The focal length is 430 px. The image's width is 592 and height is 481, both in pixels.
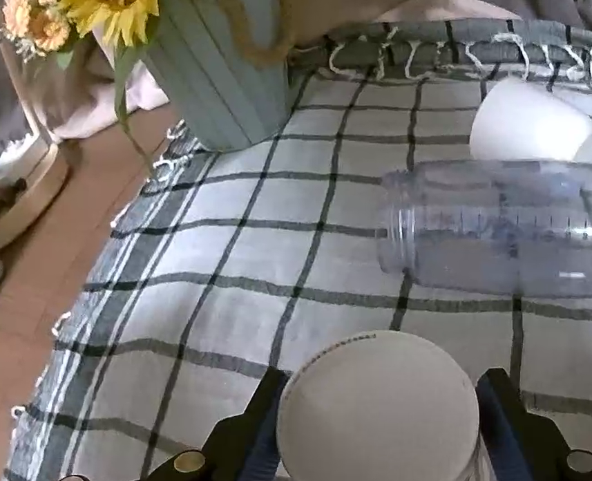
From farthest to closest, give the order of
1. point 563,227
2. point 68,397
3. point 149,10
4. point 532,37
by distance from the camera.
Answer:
1. point 532,37
2. point 68,397
3. point 149,10
4. point 563,227

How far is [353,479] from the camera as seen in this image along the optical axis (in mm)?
83

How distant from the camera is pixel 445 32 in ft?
1.212

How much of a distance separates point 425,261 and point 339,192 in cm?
11.4

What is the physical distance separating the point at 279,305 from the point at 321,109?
0.223 meters

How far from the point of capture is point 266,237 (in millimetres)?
286

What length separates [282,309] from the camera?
24.0cm

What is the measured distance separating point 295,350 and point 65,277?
240mm

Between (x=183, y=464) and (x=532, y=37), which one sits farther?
(x=532, y=37)

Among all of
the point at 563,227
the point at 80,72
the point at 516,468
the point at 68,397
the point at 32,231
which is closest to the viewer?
the point at 516,468

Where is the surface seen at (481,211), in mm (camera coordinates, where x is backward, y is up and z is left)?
(-175, 14, -81)

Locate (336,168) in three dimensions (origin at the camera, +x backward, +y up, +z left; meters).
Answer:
(-0.319, 0.054, -0.030)

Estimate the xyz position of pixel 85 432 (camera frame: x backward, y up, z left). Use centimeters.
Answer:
(-21.9, -11.0, 13.5)

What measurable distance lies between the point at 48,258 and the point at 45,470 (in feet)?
0.731

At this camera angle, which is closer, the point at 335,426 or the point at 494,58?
the point at 335,426

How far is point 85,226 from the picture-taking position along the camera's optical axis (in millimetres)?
387

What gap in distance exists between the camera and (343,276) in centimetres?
24.4

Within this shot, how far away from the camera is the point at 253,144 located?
380 millimetres

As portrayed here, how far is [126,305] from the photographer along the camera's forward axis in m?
0.282

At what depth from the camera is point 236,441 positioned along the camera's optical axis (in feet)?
0.277

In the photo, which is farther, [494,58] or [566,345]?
[494,58]

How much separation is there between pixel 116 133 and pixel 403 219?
1.553 ft

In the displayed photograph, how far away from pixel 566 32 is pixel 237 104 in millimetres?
321
